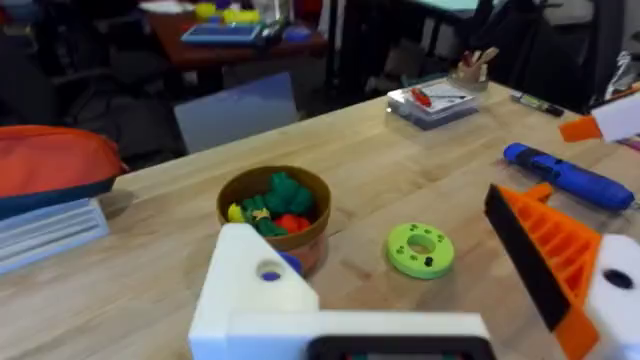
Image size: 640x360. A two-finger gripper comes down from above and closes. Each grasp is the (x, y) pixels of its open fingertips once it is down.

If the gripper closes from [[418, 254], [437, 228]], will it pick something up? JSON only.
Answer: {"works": true}

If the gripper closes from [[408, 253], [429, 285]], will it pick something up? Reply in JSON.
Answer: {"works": false, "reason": "finger_hits_object"}

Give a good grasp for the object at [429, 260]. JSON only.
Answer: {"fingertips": [[406, 283], [422, 252]]}

